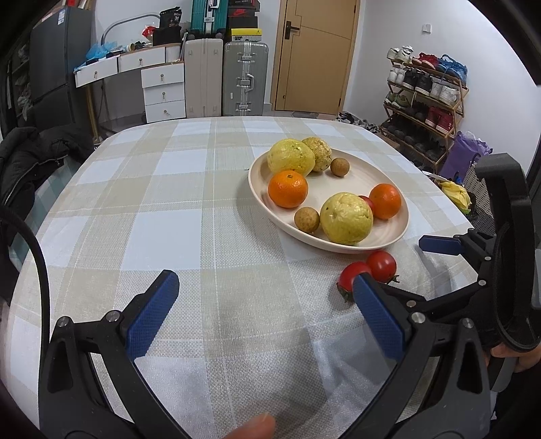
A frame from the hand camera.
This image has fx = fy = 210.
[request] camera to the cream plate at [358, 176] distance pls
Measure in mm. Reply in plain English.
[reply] In this image, the depth of the cream plate at [358, 176] is roughly 321 millimetres.
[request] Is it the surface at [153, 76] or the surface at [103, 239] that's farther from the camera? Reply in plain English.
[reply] From the camera's viewpoint, the farther of the surface at [153, 76] and the surface at [103, 239] is the surface at [153, 76].
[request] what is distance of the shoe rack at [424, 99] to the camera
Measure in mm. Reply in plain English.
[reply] The depth of the shoe rack at [424, 99] is 1180 millimetres.
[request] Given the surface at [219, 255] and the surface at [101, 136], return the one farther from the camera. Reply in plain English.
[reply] From the camera's viewpoint, the farther of the surface at [219, 255] and the surface at [101, 136] is the surface at [101, 136].
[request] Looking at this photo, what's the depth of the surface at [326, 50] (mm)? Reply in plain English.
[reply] The camera is separated from the surface at [326, 50] by 1830 millimetres.
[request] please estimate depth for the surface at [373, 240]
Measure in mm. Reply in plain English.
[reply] The depth of the surface at [373, 240] is 217 millimetres.
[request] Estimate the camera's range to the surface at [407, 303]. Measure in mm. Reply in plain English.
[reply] The z-distance from the camera to the surface at [407, 303] is 105 millimetres.
